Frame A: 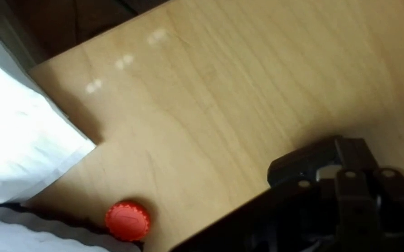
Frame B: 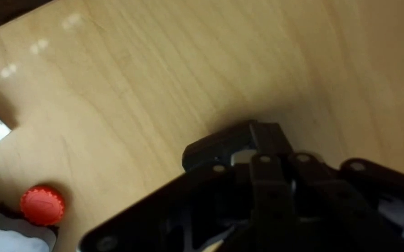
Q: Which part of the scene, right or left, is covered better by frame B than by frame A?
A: right
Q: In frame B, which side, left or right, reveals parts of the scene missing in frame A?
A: right
